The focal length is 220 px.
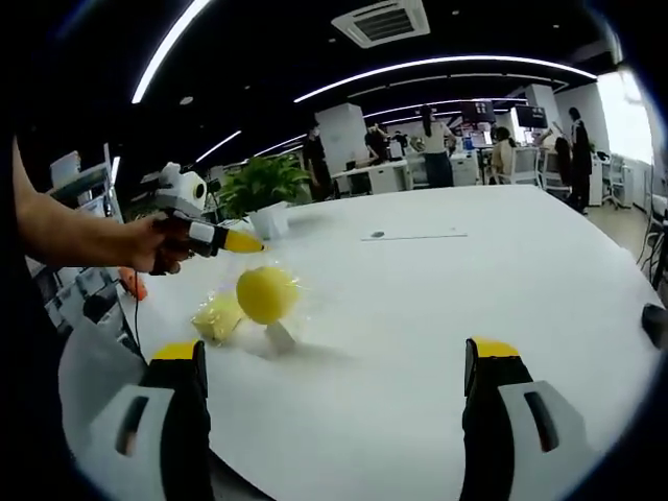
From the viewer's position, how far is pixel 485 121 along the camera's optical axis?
2283mm

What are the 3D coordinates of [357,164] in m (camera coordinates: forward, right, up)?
(4.087, 0.424, 1.607)

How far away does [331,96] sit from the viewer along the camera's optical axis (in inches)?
181.34

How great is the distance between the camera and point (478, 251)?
39.3 centimetres

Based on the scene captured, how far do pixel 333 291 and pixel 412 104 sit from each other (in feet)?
21.227

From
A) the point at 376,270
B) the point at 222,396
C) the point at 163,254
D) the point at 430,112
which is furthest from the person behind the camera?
the point at 430,112

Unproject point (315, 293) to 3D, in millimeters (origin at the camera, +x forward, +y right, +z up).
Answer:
(415, -39, -91)

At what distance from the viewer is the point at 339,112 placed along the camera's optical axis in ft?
17.120

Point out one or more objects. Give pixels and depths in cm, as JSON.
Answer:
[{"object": "potted plant", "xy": [261, 189], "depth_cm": 74.5}, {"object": "round yellow silicone block", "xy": [266, 294], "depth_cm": 26.0}, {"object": "white table", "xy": [437, 313], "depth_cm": 28.2}]

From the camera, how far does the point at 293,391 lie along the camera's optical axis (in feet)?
0.721

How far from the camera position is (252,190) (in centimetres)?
74.7

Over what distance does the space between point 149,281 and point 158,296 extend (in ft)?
1.191

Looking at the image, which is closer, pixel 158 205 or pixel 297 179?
pixel 158 205

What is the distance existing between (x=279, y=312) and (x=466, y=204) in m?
0.714

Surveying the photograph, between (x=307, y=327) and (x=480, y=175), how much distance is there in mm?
3628

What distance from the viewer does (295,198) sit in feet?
2.767

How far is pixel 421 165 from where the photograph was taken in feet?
9.344
